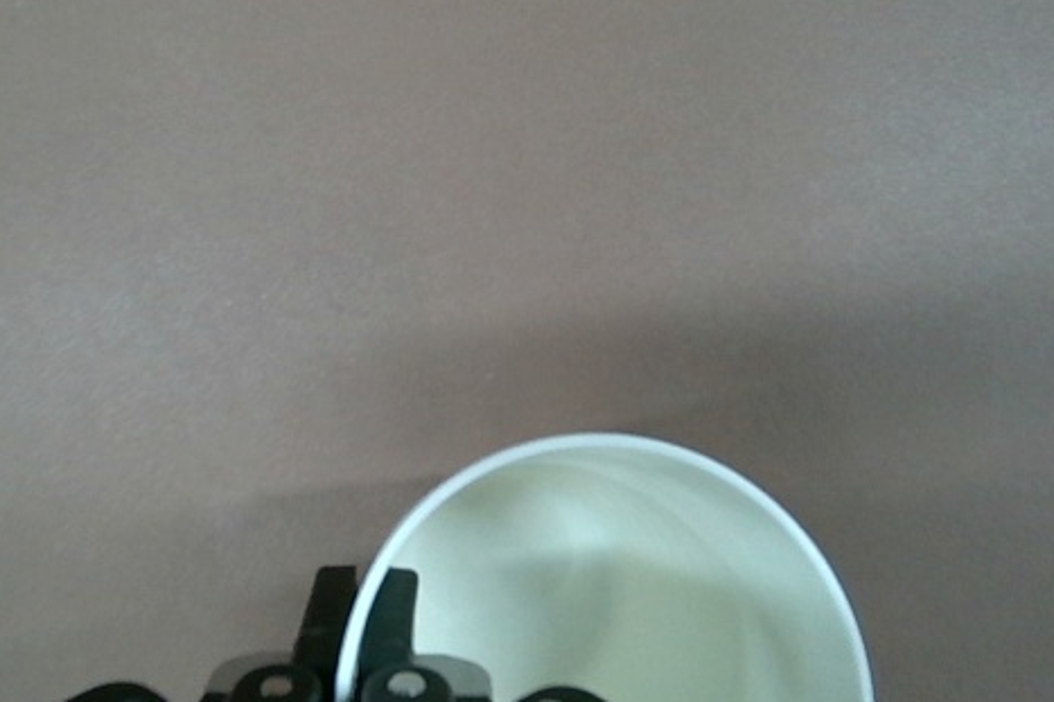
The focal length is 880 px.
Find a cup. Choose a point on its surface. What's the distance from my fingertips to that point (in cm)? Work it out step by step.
Where the fingertips would meet: pixel (363, 652), depth ≈ 16.4 cm
Cup: pixel (624, 569), depth ≈ 20.0 cm
Forward = object depth - fingertip depth = 20.0 - 16.4 = 3.6 cm
Right of the fingertips ≈ 5.8 cm
Down from the fingertips ≈ -0.5 cm
Distance = √(forward² + right² + down²) = √(3.6² + 5.8² + (-0.5)²) = 6.8 cm
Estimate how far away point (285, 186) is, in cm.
21.9
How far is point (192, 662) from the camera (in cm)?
21.7
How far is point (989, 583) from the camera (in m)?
0.21
